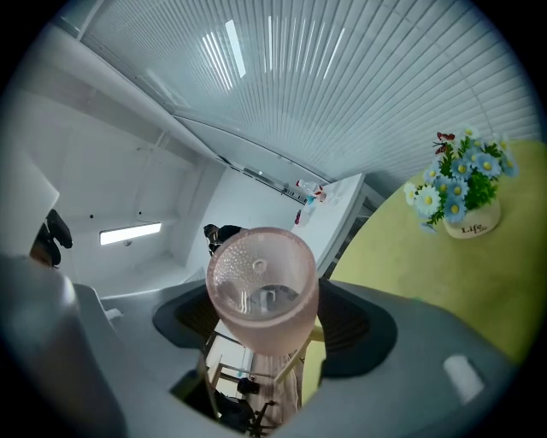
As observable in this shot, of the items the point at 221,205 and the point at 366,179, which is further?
the point at 221,205

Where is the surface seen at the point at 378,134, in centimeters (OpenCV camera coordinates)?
(35.7, -27.5, 31.8)

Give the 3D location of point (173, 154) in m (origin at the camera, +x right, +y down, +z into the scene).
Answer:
(-1.960, -1.222, 2.029)

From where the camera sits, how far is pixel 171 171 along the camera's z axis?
2.358 meters

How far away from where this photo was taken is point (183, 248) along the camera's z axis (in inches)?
126.04

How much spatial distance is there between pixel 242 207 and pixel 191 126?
2.095 m

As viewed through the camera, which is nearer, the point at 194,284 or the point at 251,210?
the point at 194,284

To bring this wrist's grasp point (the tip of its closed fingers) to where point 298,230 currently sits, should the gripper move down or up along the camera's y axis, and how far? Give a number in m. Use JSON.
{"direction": "down", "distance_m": 0.076}

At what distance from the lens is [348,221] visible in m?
0.546

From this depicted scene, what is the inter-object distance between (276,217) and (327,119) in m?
2.677

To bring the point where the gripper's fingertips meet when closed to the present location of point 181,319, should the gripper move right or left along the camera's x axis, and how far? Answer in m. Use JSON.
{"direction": "left", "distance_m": 0.035}

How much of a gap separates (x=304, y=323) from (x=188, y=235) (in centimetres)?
389.9

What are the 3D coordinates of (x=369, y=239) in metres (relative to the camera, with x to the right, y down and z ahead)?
(0.346, 0.084, 0.392)

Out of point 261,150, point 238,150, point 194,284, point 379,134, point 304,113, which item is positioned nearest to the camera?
point 194,284

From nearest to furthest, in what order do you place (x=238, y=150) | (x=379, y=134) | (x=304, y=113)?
(x=379, y=134)
(x=304, y=113)
(x=238, y=150)

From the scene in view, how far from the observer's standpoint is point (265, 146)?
0.918 metres

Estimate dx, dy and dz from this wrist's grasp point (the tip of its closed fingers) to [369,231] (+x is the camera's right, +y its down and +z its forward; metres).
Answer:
(0.369, 0.003, 0.305)

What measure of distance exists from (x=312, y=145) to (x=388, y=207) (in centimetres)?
47.0

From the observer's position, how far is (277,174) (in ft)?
4.943

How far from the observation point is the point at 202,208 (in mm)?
3081

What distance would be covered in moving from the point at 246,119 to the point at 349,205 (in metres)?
0.741

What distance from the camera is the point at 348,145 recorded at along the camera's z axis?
0.467 meters

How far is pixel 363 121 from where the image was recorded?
0.311 meters

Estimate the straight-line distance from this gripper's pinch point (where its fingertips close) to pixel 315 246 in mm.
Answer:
617

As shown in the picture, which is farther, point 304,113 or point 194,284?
point 304,113

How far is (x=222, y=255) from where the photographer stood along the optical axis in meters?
0.069

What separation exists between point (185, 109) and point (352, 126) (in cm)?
123.9
